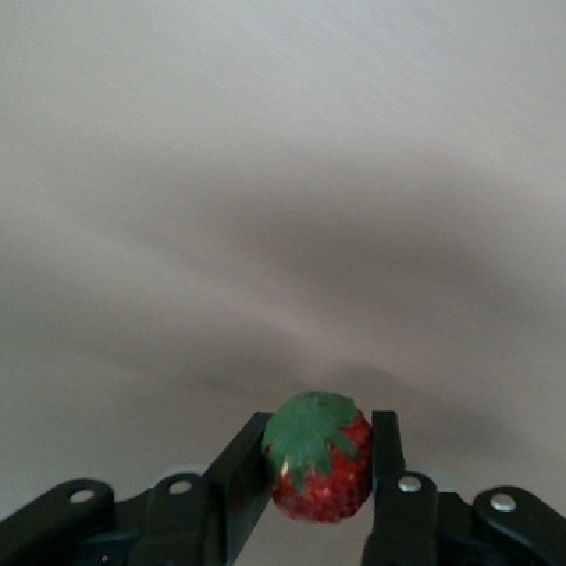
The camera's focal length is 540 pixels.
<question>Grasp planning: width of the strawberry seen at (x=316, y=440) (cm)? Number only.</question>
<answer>2.6</answer>
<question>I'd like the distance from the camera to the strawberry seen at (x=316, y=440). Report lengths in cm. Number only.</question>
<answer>13.2</answer>
